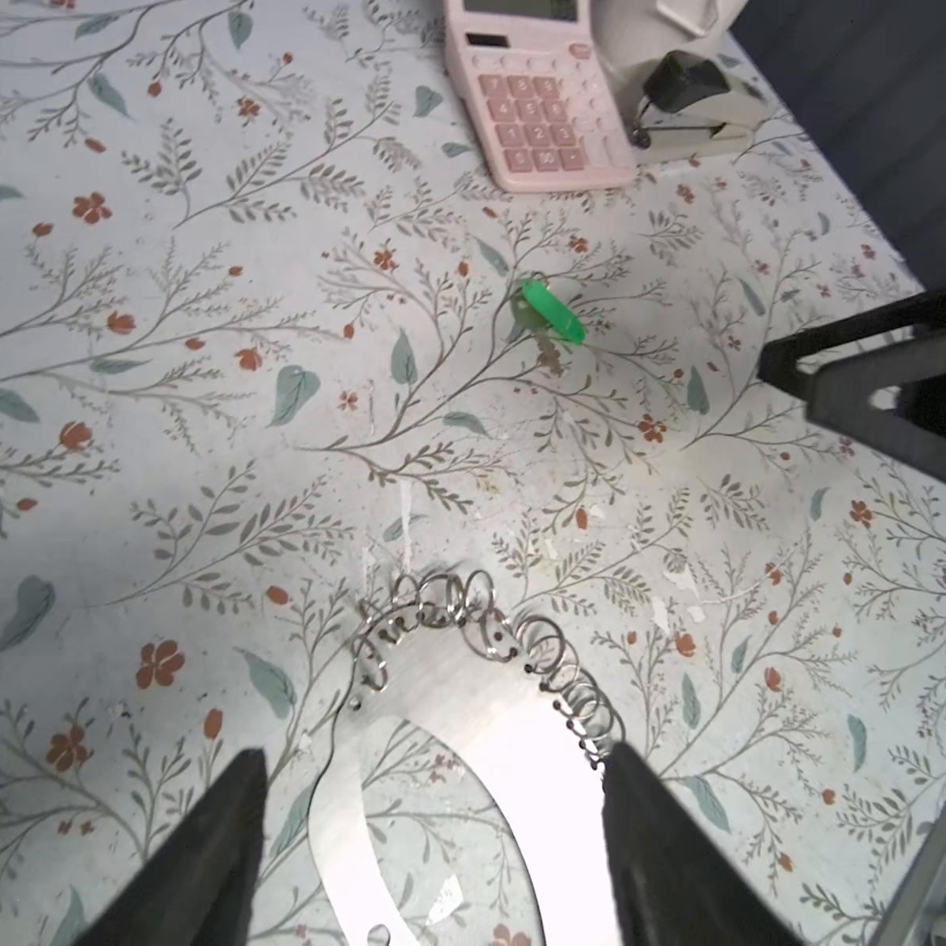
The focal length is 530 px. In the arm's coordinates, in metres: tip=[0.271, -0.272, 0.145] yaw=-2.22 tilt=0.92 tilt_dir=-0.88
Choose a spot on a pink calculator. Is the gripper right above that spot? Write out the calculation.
Pink calculator: pixel (523, 64)
Where the gripper would land: (330, 751)
Gap right in the picture ≈ 0.097 m
Gap up in the picture ≈ 0.388 m
Picture right, in the arm's axes = (cos(yaw), sin(yaw)) = (cos(-2.22), sin(-2.22)) = (-0.605, -0.797)
Picture up, in the arm's axes = (-sin(yaw), cos(yaw)) = (0.797, -0.605)
Move = gap right × picture right + gap up × picture up = 0.097 × (-0.605, -0.797) + 0.388 × (0.797, -0.605) = (0.251, -0.312) m
New position = tip + move = (0.271, -0.272) + (0.251, -0.312) = (0.522, -0.584) m
Distance to move = √(0.251² + (-0.312)²) = 0.400 m
Lined up (within 0.02 m)? 0.400 ≥ 0.02, so no
